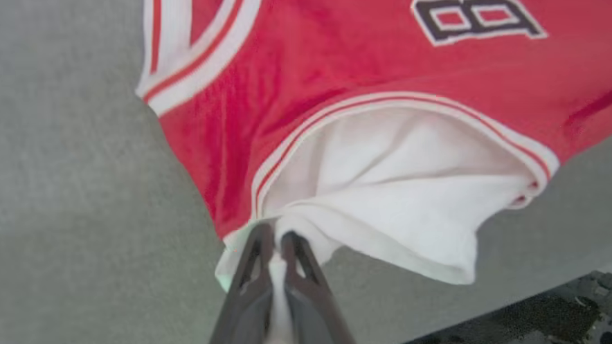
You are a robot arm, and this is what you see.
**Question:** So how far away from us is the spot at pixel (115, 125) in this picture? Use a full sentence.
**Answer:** Measured from the camera, the spot at pixel (115, 125) is 15.1 cm away.

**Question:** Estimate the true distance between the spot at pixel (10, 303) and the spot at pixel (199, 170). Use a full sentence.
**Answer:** The spot at pixel (10, 303) and the spot at pixel (199, 170) are 11.5 cm apart.

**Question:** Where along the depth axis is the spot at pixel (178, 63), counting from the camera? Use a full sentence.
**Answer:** The camera's distance to the spot at pixel (178, 63) comes out to 13.8 cm.

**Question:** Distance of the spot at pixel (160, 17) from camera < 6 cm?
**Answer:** no

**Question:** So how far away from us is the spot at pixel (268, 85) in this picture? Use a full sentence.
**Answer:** In camera coordinates, the spot at pixel (268, 85) has a depth of 14.3 cm.

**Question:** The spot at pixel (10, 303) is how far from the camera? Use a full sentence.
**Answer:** The camera is separated from the spot at pixel (10, 303) by 14.6 cm.

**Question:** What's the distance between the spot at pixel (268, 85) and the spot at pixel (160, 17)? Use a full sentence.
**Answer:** The straight-line distance between the spot at pixel (268, 85) and the spot at pixel (160, 17) is 5.3 cm.

